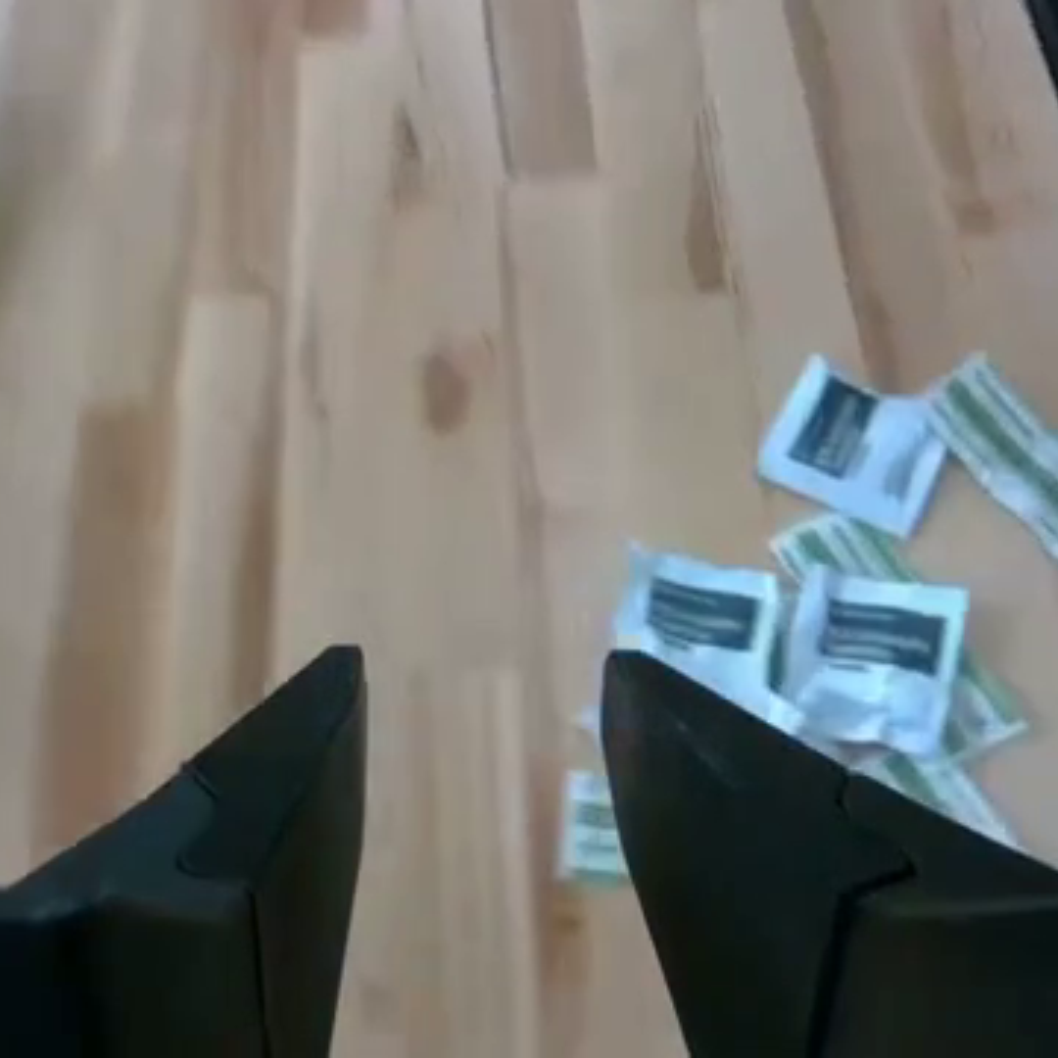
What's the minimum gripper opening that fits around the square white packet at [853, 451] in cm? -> 5.7
